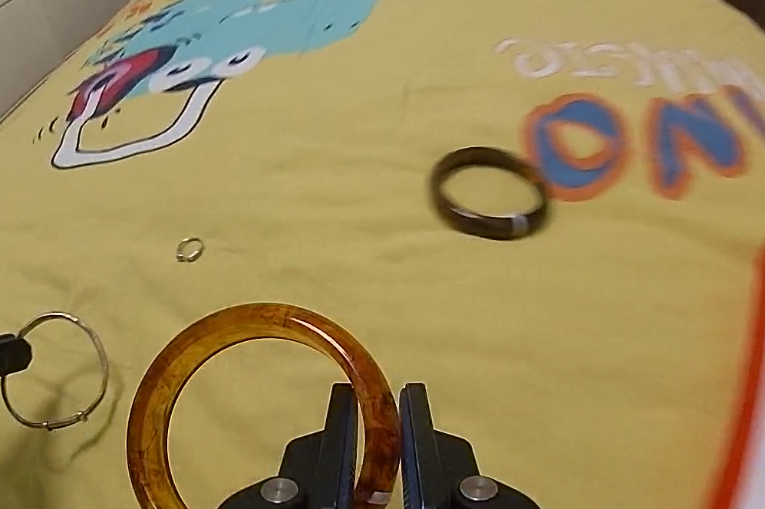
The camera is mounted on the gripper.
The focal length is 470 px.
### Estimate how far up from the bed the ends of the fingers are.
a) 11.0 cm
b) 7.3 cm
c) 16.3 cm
b

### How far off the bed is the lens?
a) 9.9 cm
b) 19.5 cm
b

